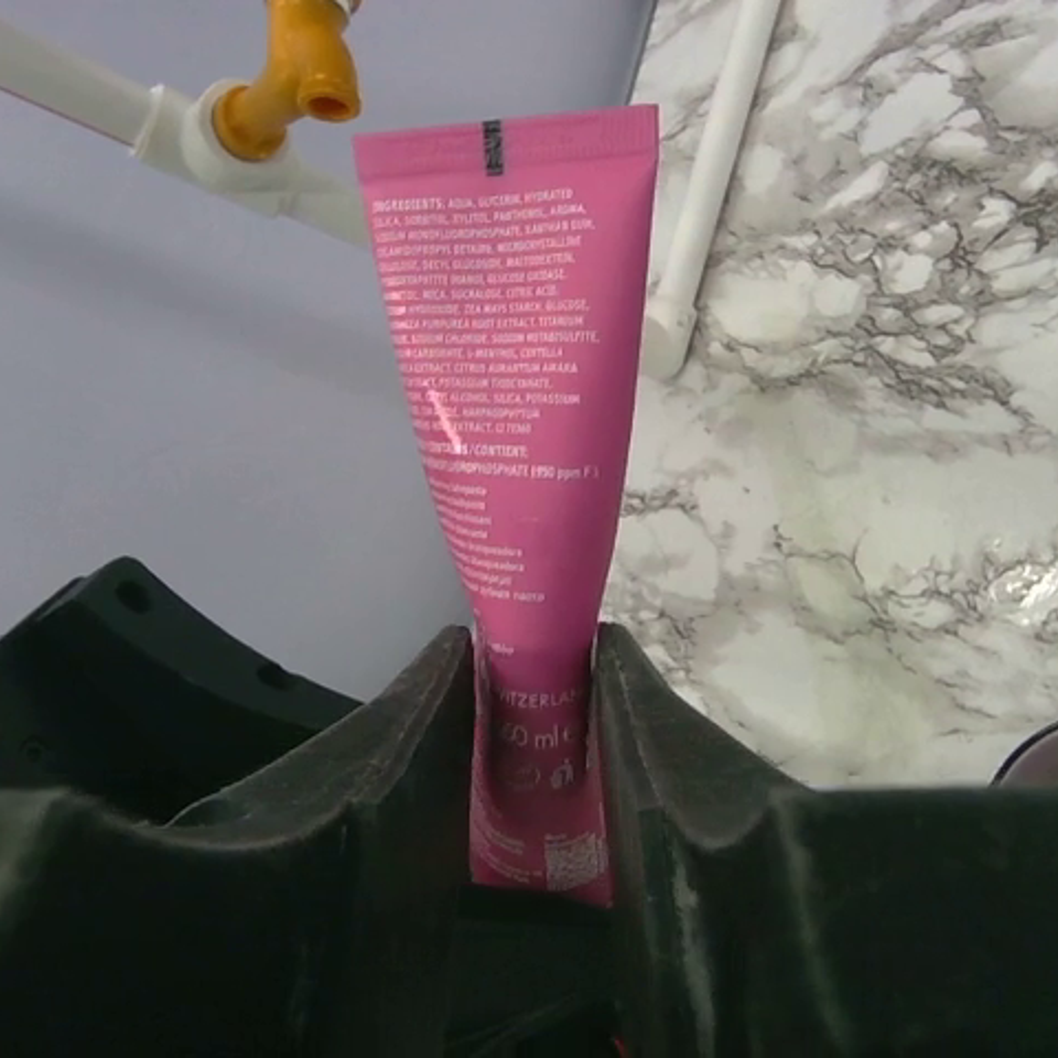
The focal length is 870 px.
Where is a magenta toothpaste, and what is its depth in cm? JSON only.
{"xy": [510, 225], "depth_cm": 11.7}
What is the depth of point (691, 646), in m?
0.495
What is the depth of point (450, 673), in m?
0.120
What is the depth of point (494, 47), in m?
0.676
